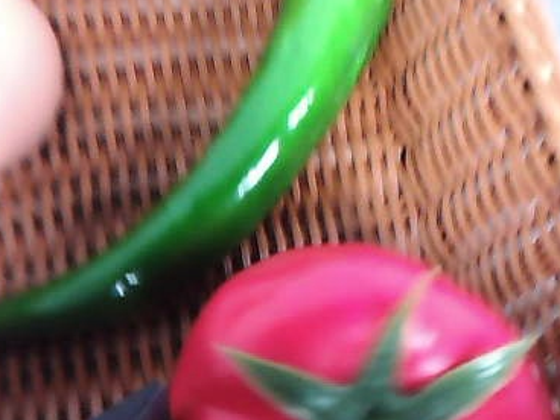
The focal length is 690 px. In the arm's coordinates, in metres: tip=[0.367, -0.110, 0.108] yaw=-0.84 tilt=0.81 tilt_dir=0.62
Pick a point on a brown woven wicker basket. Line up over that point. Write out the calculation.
Brown woven wicker basket: at (457, 162)
Where the gripper would land: (388, 398)
Offset right in the image ≈ 0.025 m
Offset up in the image ≈ 0.078 m
Image right, in the arm's axes = (cos(yaw), sin(yaw)) = (cos(-0.84), sin(-0.84)) = (0.667, -0.745)
Image up, in the arm's axes = (-sin(yaw), cos(yaw)) = (0.745, 0.667)
Move = offset right · image right + offset up · image up = 0.025 · (0.667, -0.745) + 0.078 · (0.745, 0.667) = (0.075, 0.033) m
New position = tip + move = (0.367, -0.110) + (0.075, 0.033) = (0.442, -0.077) m
Distance to move = √(0.075² + 0.033²) = 0.082 m
Lined up already (within 0.02 m)? 0.082 ≥ 0.02, so no
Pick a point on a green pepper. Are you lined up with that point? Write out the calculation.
Green pepper: at (329, 26)
Where the gripper would land: (388, 398)
Offset right in the image ≈ -0.013 m
Offset up in the image ≈ 0.113 m
Image right, in the arm's axes = (cos(yaw), sin(yaw)) = (cos(-0.84), sin(-0.84)) = (0.667, -0.745)
Image up, in the arm's axes = (-sin(yaw), cos(yaw)) = (0.745, 0.667)
Move = offset right · image right + offset up · image up = -0.013 · (0.667, -0.745) + 0.113 · (0.745, 0.667) = (0.076, 0.085) m
New position = tip + move = (0.367, -0.110) + (0.076, 0.085) = (0.443, -0.025) m
Distance to move = √(0.076² + 0.085²) = 0.114 m
Lined up (within 0.02 m)? 0.114 ≥ 0.02, so no
